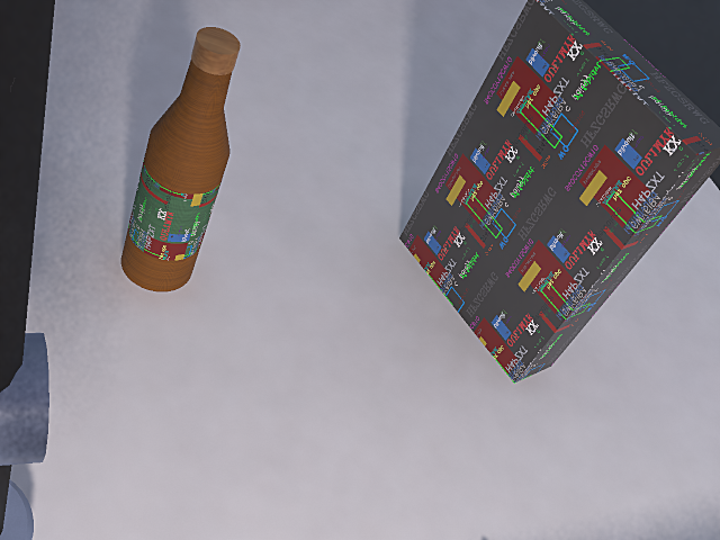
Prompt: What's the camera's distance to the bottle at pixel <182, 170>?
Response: 0.652m.

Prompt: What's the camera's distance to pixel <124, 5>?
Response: 0.994m.

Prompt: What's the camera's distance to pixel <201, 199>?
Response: 0.681m.

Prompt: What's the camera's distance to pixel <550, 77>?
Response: 0.704m.

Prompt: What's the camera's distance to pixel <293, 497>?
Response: 0.665m.

